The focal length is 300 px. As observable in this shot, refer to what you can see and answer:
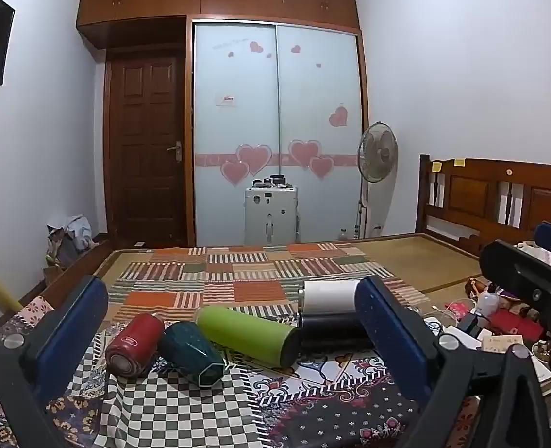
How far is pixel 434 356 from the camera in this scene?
0.240 feet

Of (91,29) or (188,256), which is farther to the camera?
(91,29)

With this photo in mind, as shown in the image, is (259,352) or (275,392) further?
(259,352)

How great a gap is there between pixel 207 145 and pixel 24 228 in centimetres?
147.4

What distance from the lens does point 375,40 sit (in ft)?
6.751

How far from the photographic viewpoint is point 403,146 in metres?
1.998

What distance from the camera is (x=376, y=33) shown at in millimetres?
2011

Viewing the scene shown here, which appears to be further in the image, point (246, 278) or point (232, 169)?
point (232, 169)

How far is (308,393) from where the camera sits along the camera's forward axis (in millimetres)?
343

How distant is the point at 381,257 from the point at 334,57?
70.17 inches

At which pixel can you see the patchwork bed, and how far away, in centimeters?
(183,439), 25.4 centimeters

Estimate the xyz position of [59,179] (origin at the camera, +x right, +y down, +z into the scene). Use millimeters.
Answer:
(-1587, -298, 1776)

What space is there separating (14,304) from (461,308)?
6.297 feet

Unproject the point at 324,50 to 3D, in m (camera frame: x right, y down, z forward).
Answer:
(0.461, -1.450, 2.222)

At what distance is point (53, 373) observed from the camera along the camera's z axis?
60 millimetres

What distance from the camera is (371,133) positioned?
76.36 inches

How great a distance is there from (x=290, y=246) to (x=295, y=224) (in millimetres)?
477

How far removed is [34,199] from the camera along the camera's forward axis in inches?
55.53
